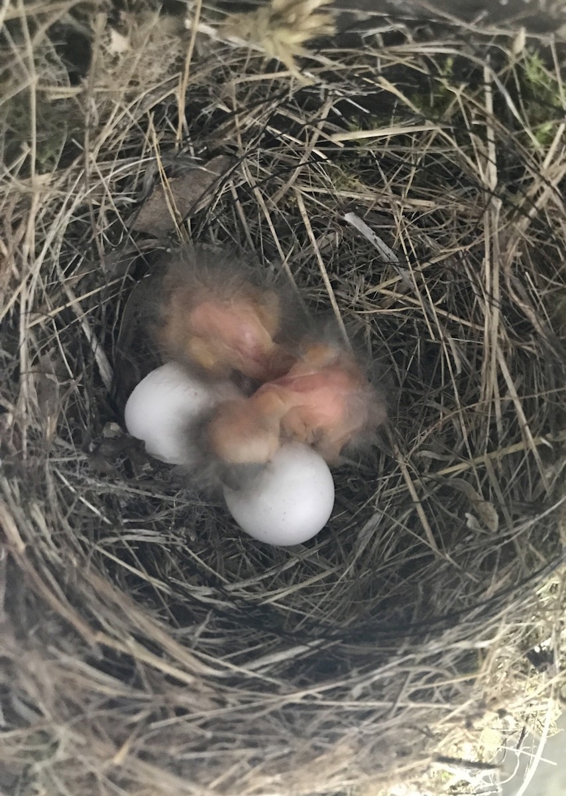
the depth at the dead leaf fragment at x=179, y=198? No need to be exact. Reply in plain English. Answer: Close to 13 centimetres.
